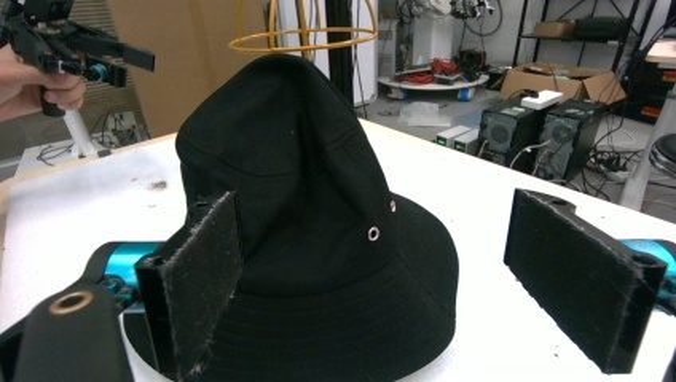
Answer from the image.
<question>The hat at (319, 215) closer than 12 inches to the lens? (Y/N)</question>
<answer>Y</answer>
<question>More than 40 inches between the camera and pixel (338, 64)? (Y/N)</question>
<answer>Y</answer>
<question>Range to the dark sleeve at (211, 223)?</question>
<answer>I can't answer that: there isn't a dark sleeve in the photo.</answer>
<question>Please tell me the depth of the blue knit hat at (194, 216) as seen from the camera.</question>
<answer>I don't see a blue knit hat.</answer>
